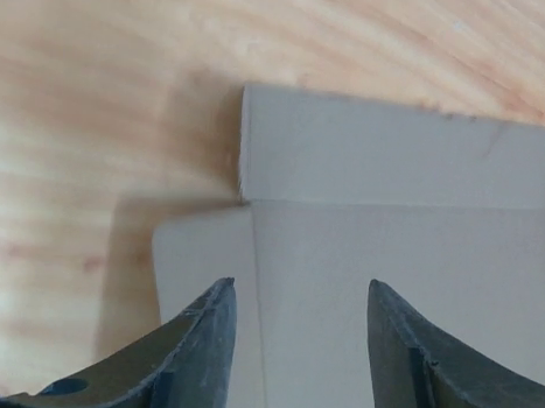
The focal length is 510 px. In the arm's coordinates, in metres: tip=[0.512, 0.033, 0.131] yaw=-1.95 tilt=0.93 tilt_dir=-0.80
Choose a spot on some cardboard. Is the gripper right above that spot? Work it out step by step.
Cardboard: at (400, 196)
Spot straight below the gripper: (189, 250)
Error right in the image ≈ 0.134 m
Error up in the image ≈ 0.028 m
Image right, in the arm's axes = (cos(yaw), sin(yaw)) = (cos(-1.95), sin(-1.95)) = (-0.370, -0.929)
Image up, in the arm's axes = (-sin(yaw), cos(yaw)) = (0.929, -0.370)
Move = error right * image right + error up * image up = 0.134 * (-0.370, -0.929) + 0.028 * (0.929, -0.370) = (-0.024, -0.135) m
New position = tip + move = (0.512, 0.033) + (-0.024, -0.135) = (0.488, -0.102) m
Length of the move = sqrt((-0.024)^2 + (-0.135)^2) = 0.137 m
Lined up (within 0.02 m)? 0.137 >= 0.02, so no
